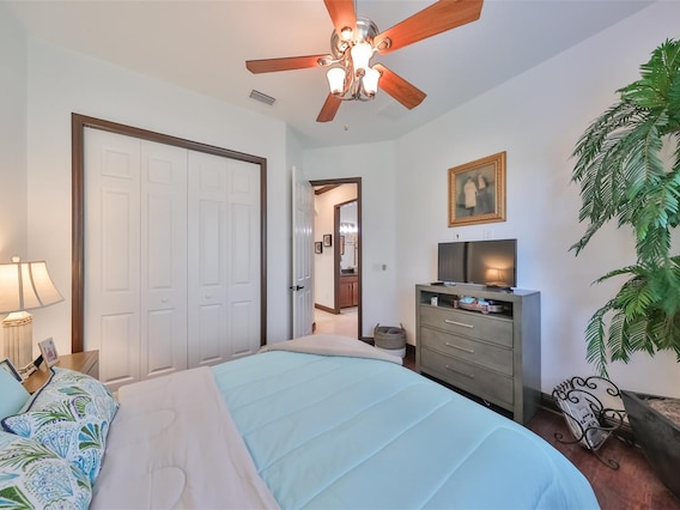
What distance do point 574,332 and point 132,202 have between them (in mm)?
3581

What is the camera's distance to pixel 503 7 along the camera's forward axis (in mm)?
1646

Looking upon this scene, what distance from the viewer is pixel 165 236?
2.34 meters

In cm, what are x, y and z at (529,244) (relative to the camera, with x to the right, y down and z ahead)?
(154, -8, 226)

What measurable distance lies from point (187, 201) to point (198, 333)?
123cm

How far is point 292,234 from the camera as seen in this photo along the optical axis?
2.93 meters

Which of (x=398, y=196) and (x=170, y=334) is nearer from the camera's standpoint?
(x=170, y=334)

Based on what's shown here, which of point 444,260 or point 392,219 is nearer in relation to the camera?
point 444,260

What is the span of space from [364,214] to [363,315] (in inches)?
52.2

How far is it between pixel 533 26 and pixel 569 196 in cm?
117

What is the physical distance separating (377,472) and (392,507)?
10 cm

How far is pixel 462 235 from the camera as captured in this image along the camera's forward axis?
2736 millimetres

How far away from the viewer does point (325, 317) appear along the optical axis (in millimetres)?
5250

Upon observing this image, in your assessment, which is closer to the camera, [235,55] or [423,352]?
[235,55]

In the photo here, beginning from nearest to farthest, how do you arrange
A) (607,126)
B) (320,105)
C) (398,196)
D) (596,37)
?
(607,126), (596,37), (320,105), (398,196)

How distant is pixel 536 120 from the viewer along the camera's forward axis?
2.22 m

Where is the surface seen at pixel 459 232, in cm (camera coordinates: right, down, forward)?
(120, -22, 277)

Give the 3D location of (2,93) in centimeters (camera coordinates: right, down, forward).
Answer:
(-201, -96, 154)

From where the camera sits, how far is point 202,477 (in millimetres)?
753

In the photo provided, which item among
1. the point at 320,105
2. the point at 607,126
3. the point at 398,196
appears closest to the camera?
the point at 607,126

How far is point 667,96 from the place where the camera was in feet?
3.94

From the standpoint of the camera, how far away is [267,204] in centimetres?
292

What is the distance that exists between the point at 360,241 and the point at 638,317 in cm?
249
